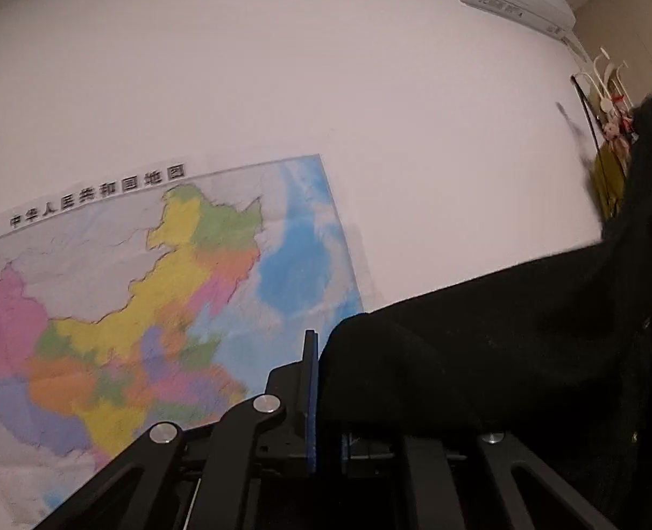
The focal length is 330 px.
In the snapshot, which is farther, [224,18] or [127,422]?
[224,18]

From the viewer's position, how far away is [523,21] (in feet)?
3.067

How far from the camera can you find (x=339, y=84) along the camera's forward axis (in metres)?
0.576

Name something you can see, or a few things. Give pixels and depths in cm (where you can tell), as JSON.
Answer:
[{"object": "wall map", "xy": [134, 317], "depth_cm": 45.2}, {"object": "black garment", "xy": [510, 344]}]

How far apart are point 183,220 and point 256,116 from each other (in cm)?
21.8

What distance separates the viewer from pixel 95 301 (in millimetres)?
433

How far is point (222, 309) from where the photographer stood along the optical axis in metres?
0.493

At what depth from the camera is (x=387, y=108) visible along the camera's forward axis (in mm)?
605

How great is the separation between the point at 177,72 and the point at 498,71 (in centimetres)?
86.8

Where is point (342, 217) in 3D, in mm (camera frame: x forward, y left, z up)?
(557, -28, 80)

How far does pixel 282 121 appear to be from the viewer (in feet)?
1.760

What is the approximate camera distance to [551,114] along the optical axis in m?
0.830

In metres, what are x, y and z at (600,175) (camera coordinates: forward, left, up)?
(0.864, -1.009, 0.313)

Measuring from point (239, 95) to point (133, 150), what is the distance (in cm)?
21.0

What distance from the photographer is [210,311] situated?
487 millimetres

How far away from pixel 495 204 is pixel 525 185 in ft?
0.502

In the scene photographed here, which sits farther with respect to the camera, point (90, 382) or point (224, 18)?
point (224, 18)
